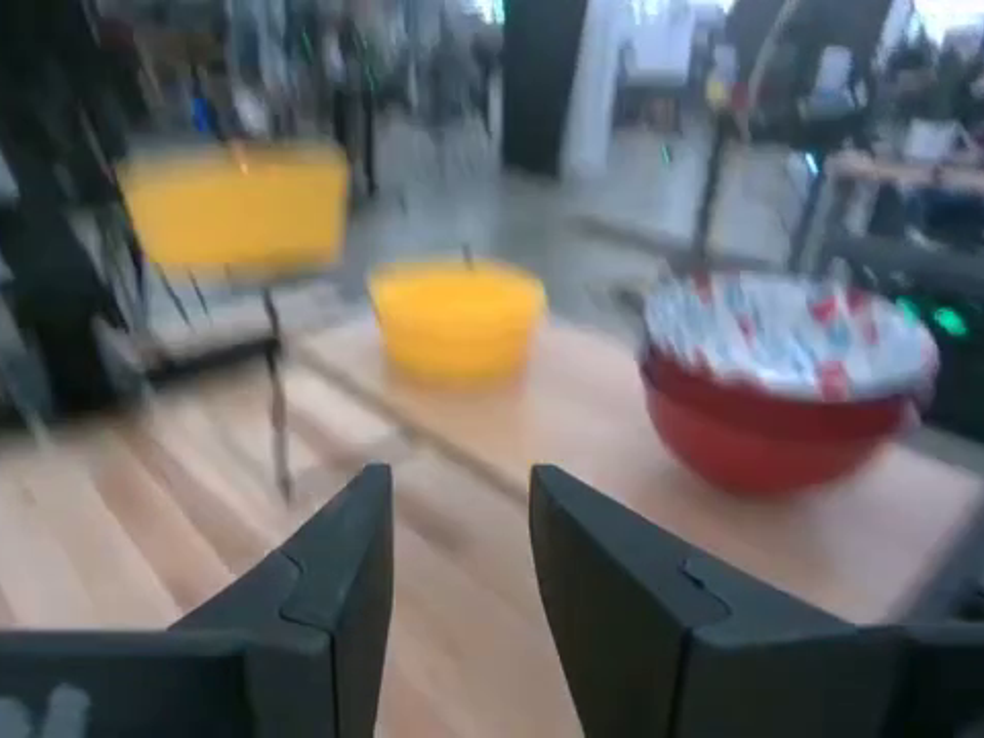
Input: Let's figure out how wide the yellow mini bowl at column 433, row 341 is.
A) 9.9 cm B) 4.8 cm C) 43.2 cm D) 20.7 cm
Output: A
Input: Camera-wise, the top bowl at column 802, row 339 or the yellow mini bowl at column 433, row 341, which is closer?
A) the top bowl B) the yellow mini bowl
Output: A
